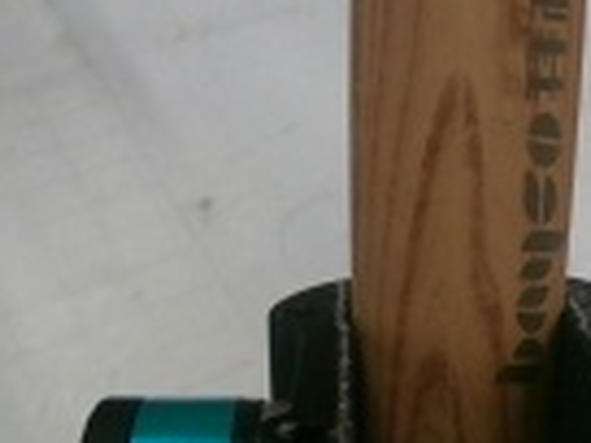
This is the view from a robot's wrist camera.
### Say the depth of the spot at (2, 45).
Around 0.456 m.

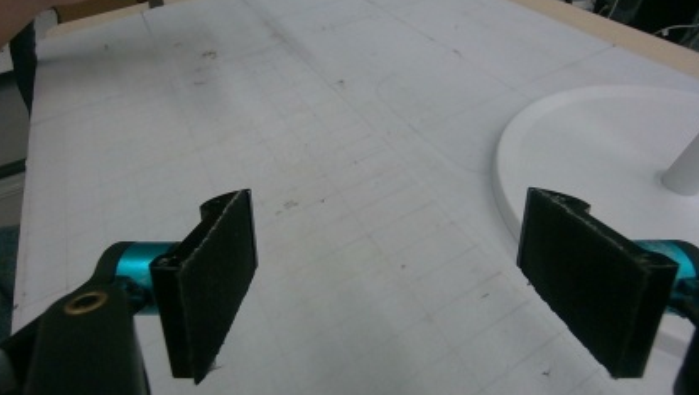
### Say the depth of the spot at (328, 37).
Around 0.389 m.

